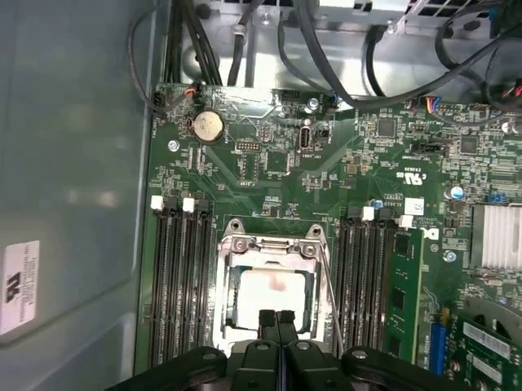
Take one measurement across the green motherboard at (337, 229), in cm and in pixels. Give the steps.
Real span ≈ 22.5 cm
Edges: (144, 229), (471, 229)
Span in the image = 471 - 144 = 327 px
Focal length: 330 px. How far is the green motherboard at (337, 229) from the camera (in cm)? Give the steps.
Depth = focal length × real span / span in the image = 330 × 22.5 / 327 = 22.7 cm
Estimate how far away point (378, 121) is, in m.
0.224
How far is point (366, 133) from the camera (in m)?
0.223
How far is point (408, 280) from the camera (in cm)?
19.5
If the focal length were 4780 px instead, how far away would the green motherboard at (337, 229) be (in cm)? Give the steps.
Depth = focal length × real span / span in the image = 4780 × 22.5 / 327 = 328.9 cm
